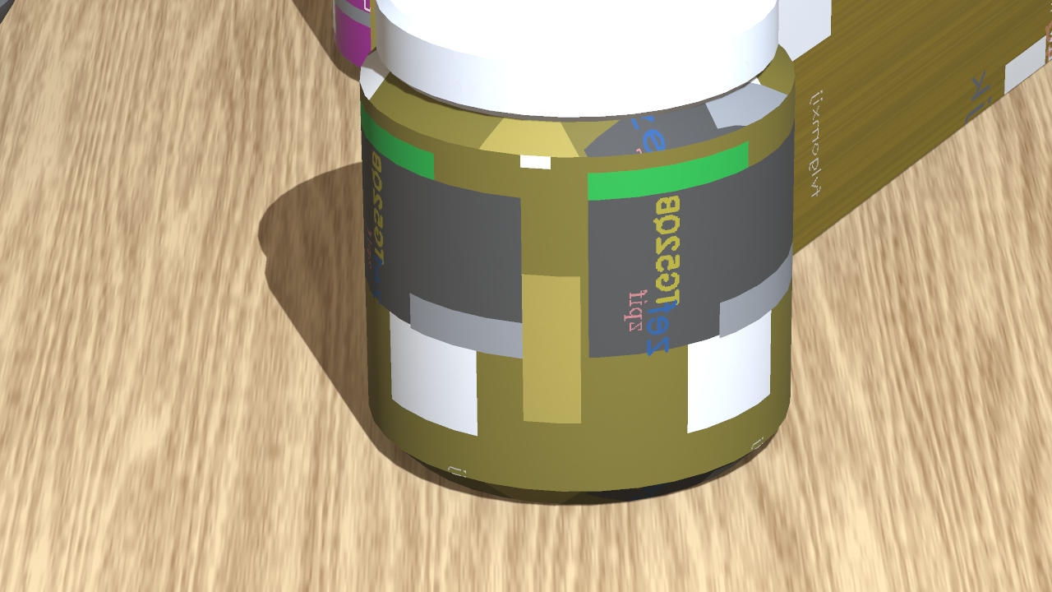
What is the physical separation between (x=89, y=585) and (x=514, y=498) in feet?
0.297

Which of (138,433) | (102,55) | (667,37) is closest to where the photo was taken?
(667,37)

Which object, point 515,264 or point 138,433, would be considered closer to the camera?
point 515,264

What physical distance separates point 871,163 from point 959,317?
0.068m

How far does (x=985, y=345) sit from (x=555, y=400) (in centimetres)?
12.5

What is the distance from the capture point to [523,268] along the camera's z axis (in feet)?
2.929

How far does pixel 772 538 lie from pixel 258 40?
29.7cm

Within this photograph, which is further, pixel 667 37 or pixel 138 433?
pixel 138 433

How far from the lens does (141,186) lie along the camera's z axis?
42.14 inches

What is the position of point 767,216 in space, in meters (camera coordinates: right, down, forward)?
(0.048, -0.016, 0.910)

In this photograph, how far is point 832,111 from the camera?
40.57 inches

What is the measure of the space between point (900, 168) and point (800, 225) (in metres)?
0.051

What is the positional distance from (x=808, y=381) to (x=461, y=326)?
10.0cm

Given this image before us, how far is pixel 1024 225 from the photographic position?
104.4 centimetres

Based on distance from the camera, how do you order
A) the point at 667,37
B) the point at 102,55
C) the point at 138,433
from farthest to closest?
the point at 102,55
the point at 138,433
the point at 667,37

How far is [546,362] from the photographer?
0.901 m

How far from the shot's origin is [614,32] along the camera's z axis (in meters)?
0.887

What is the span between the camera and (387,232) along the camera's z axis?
0.913 meters

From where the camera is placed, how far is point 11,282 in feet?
3.351

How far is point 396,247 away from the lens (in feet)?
2.988

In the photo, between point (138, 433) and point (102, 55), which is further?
point (102, 55)

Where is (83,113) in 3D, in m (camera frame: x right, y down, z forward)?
(-0.109, -0.045, 1.112)

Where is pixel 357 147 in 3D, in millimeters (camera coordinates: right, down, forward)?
(-41, -36, 1090)
